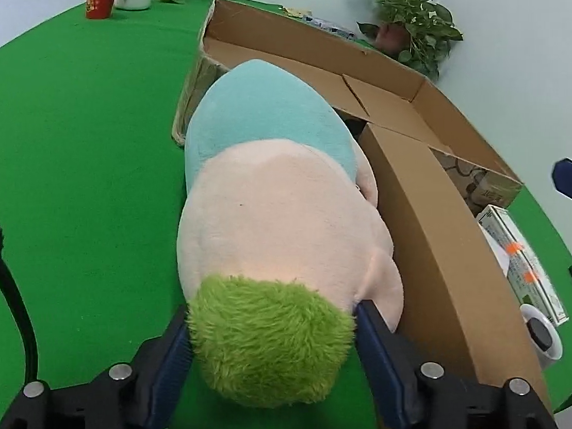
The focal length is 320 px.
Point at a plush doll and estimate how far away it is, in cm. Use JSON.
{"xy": [284, 238], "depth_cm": 10.8}
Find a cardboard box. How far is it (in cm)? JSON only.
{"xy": [362, 83], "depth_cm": 56.0}
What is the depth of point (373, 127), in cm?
23.1
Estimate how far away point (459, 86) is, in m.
0.93
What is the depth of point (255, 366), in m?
0.09
